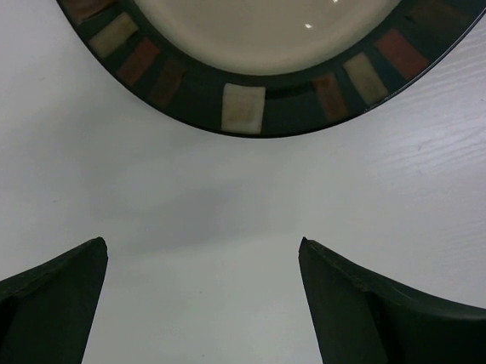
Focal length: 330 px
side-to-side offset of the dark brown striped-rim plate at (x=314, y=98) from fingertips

61 mm right

